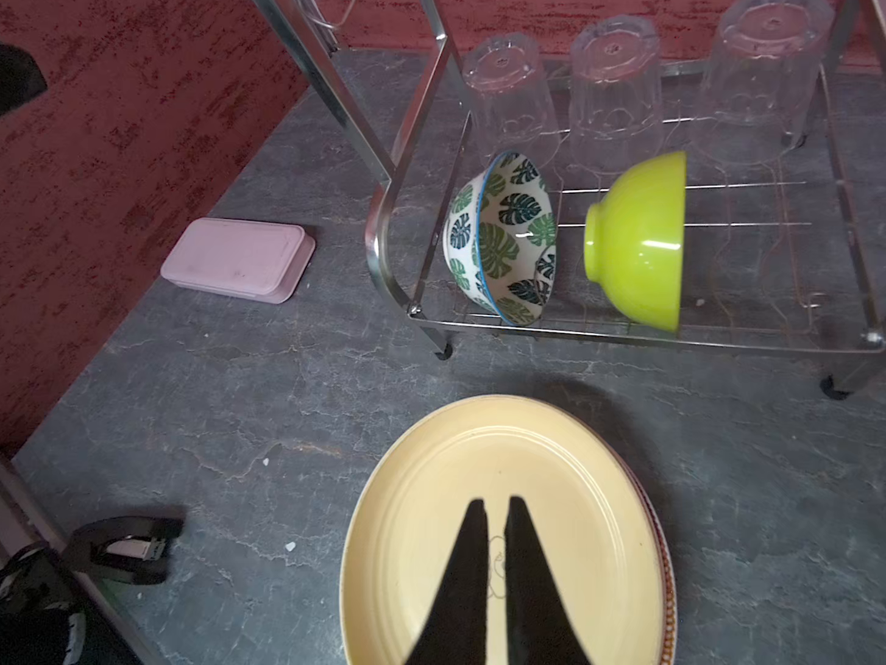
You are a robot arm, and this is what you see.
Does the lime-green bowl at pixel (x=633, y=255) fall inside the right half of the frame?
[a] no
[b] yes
b
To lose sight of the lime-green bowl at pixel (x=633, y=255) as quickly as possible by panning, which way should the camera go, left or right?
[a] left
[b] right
a
